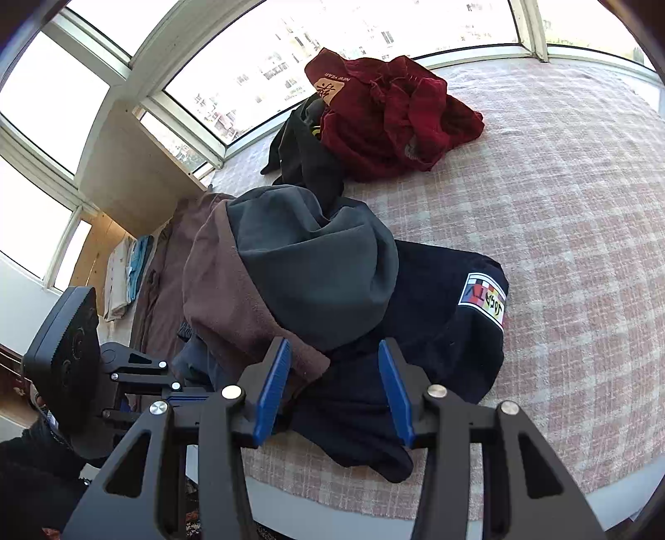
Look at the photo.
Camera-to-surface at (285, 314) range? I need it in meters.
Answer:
0.179m
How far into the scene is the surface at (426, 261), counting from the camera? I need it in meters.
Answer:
0.234m
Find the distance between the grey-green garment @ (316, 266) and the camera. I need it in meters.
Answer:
0.180m
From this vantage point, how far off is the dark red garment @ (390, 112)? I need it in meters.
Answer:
0.257m
